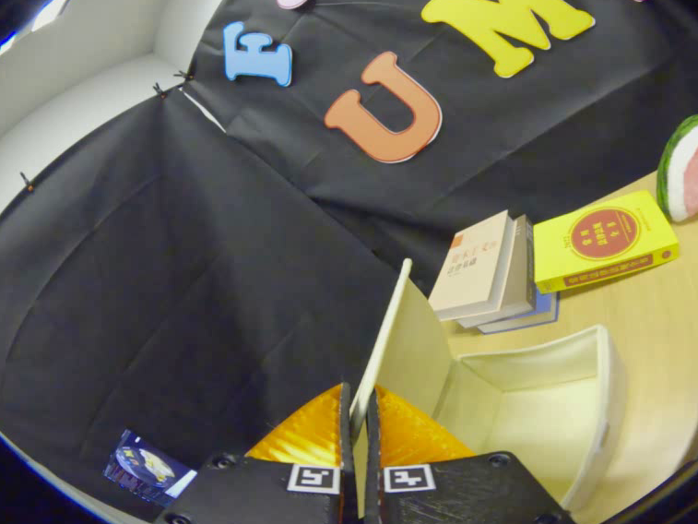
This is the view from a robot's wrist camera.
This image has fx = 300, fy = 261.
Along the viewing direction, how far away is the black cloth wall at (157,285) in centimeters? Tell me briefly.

Roughly 76 centimetres from the viewpoint.

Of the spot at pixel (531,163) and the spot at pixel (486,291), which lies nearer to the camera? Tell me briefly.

The spot at pixel (486,291) is closer.

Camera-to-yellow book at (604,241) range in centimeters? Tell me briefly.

Somewhere near 38 centimetres.

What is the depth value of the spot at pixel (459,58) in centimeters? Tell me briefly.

54 centimetres.

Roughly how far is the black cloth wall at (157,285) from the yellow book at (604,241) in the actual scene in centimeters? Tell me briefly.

About 111 centimetres apart.

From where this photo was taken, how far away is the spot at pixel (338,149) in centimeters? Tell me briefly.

The camera is 93 centimetres from the spot at pixel (338,149).

